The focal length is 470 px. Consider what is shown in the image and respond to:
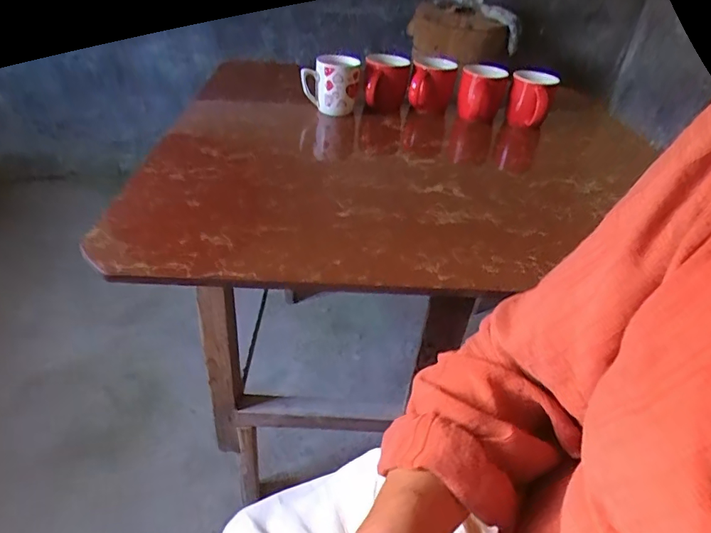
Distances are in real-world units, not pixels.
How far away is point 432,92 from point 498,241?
0.394m

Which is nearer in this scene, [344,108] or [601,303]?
[601,303]

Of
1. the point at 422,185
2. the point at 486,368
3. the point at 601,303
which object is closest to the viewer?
the point at 601,303

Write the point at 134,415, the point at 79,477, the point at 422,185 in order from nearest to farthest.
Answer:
the point at 422,185
the point at 79,477
the point at 134,415

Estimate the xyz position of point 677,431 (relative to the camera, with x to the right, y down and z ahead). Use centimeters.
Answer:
(12.6, 6.5, 18.6)

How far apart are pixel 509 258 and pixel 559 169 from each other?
0.287m

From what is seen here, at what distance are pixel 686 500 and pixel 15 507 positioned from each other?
992 mm

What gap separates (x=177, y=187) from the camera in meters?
0.541

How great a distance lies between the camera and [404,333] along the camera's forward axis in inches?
49.37

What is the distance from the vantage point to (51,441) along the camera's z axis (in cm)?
90.7

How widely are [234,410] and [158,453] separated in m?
0.381

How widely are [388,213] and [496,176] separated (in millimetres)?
213

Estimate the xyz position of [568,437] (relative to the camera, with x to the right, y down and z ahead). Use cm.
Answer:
(14.2, 11.4, 31.6)

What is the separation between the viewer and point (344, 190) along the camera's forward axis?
582 mm

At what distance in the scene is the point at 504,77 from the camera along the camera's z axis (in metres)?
0.814

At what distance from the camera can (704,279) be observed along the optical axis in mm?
195

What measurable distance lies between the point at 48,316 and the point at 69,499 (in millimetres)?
523

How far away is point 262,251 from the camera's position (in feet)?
1.519

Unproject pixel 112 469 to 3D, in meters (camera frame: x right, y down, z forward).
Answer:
(-0.461, 0.385, 0.900)

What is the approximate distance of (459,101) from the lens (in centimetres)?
84.6

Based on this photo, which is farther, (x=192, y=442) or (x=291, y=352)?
(x=291, y=352)

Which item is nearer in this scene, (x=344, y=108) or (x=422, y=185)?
(x=422, y=185)

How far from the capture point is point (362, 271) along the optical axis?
45.9cm
